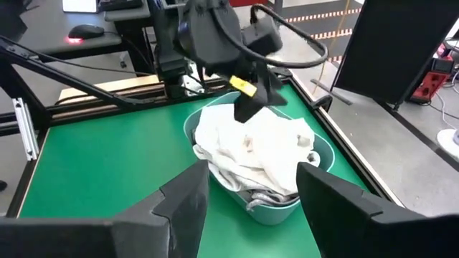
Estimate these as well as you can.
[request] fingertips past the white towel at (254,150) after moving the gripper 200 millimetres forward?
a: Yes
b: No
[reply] b
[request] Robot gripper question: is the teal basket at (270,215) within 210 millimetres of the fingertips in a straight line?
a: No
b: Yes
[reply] a
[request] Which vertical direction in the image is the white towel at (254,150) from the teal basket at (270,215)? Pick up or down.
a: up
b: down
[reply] a
